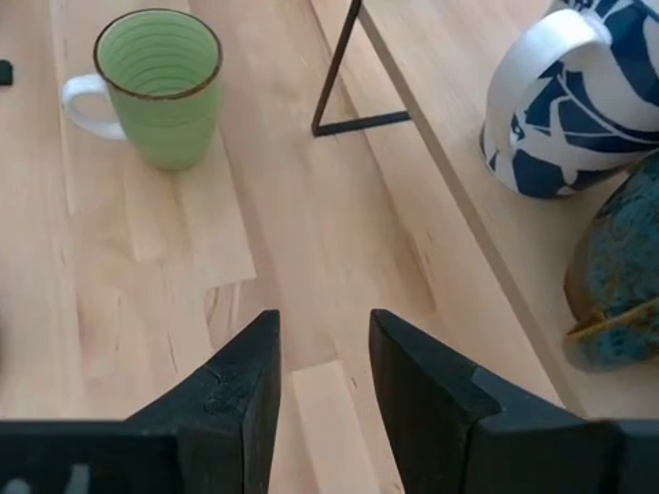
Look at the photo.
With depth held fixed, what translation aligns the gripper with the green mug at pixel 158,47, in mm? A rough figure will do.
left 110 millimetres / up 82 millimetres
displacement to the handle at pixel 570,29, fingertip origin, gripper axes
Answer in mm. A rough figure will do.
right 98 millimetres / up 76 millimetres / forward 92 millimetres
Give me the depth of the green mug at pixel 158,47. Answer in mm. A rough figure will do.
339 millimetres
